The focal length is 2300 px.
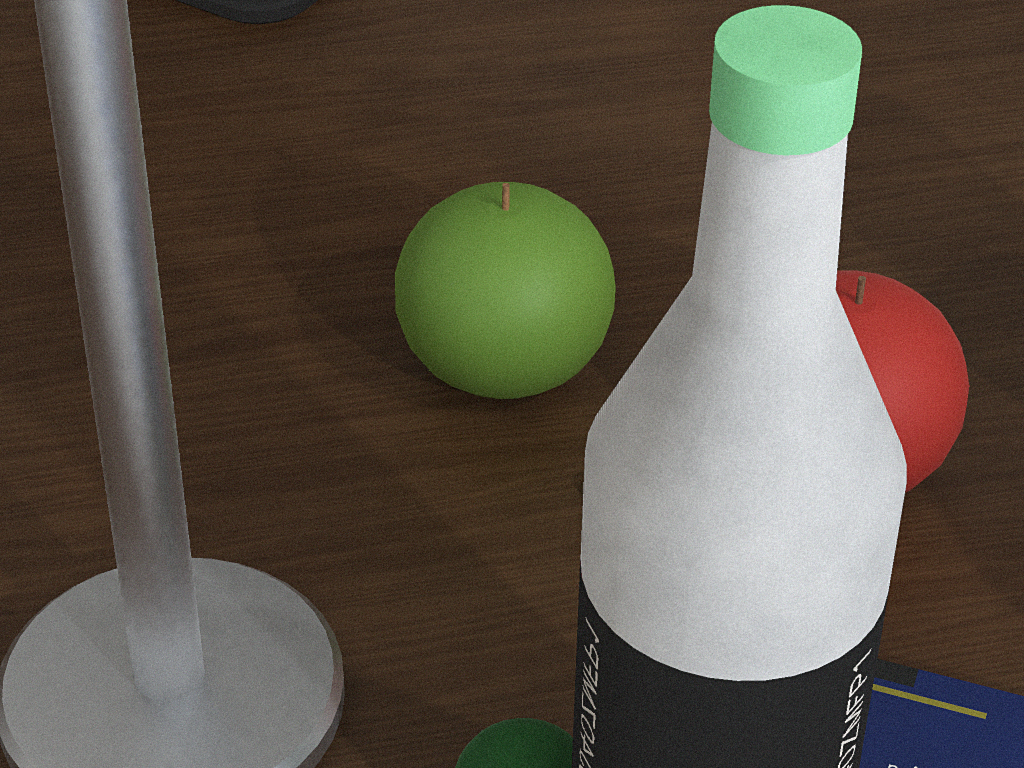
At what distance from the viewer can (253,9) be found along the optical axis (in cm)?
102.6

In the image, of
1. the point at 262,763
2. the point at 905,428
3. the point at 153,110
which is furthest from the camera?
the point at 153,110

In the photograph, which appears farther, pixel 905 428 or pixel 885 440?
pixel 905 428

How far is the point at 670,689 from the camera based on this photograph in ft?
1.797

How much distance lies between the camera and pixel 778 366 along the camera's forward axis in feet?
1.646

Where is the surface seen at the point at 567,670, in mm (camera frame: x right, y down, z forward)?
(18, 92, 742)

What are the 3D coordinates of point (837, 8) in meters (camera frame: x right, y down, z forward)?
(0.148, -0.171, 1.047)

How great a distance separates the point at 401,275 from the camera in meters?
0.816

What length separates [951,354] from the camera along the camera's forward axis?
2.517 feet

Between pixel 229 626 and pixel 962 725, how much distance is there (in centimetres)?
23.2

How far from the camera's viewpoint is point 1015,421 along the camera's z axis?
835 mm

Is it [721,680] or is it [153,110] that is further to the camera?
[153,110]

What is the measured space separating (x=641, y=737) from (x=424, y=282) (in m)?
0.275

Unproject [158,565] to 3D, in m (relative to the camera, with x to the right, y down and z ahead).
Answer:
(-0.103, 0.053, 0.674)

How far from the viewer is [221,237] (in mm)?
914

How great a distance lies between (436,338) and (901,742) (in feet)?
0.749

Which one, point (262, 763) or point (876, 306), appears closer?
point (262, 763)

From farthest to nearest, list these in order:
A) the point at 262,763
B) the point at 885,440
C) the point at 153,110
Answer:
the point at 153,110
the point at 262,763
the point at 885,440

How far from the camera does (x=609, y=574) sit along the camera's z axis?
1.778ft

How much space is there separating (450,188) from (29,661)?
30.1 centimetres

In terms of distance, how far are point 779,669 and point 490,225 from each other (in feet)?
0.977

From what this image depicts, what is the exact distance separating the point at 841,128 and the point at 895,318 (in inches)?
11.75

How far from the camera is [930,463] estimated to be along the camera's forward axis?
770 millimetres
